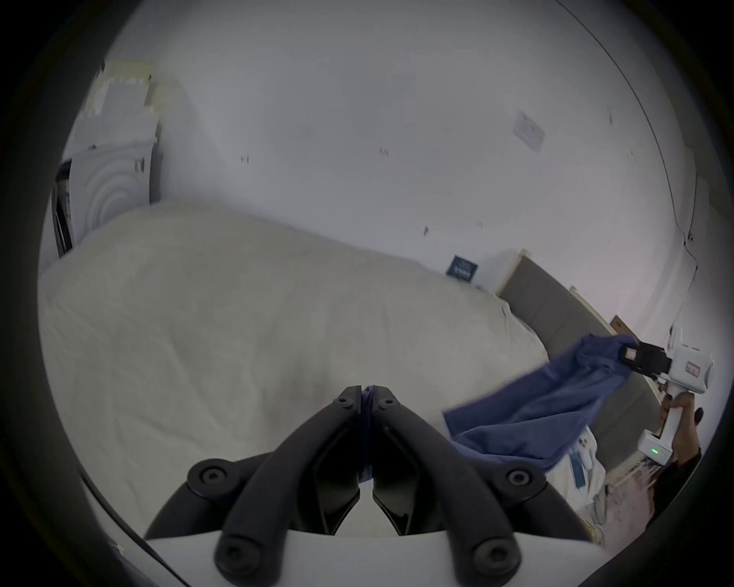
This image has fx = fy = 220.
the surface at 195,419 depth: 22.8 centimeters
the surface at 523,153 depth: 80.8 centimeters
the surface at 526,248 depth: 112.1 centimeters
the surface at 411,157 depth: 86.7 centimeters
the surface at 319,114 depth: 73.7 centimeters
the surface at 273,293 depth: 52.5 centimeters
